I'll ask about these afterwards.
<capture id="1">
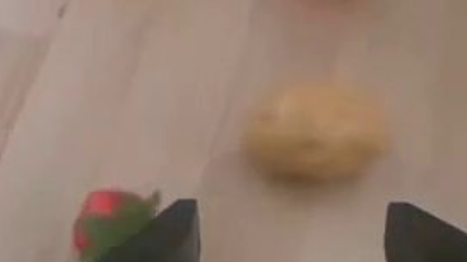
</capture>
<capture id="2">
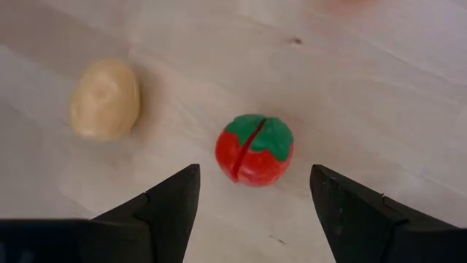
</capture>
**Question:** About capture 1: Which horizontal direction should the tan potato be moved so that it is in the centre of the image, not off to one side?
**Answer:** left

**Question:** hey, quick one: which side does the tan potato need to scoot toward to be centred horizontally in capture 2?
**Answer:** right

